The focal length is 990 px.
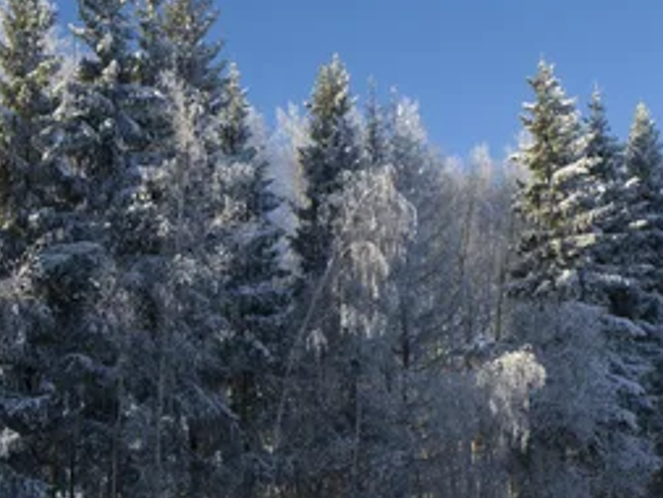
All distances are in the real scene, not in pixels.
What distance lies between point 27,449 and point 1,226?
5.25 meters

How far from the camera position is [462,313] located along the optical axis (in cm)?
3223

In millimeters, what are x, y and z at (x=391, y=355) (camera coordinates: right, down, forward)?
(1594, 2813, 26032)

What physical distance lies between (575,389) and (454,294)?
6.34m

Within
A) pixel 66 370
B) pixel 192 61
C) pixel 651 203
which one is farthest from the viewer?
pixel 651 203

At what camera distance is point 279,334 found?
26.6m

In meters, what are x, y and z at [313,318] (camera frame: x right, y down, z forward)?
(-0.47, 1.81, 25.52)

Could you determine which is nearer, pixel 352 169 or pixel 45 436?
pixel 45 436

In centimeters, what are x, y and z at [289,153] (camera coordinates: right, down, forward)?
(-146, -329, 3530)

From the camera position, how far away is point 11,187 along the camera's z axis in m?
24.1

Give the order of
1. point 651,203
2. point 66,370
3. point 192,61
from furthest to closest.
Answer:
1. point 651,203
2. point 192,61
3. point 66,370

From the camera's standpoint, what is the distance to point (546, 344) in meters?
27.4

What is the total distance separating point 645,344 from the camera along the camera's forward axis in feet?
102

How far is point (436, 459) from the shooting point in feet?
83.8

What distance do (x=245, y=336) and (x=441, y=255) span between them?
725cm

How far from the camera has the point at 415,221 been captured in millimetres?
24938

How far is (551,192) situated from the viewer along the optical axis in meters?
30.4

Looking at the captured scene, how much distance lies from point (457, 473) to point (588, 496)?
391cm

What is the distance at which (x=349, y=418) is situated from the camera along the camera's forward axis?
84.7 feet

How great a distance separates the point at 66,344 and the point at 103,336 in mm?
1368

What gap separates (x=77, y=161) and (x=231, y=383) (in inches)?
281

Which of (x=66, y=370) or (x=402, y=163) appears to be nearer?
(x=66, y=370)

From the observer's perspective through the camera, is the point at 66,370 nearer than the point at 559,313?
Yes
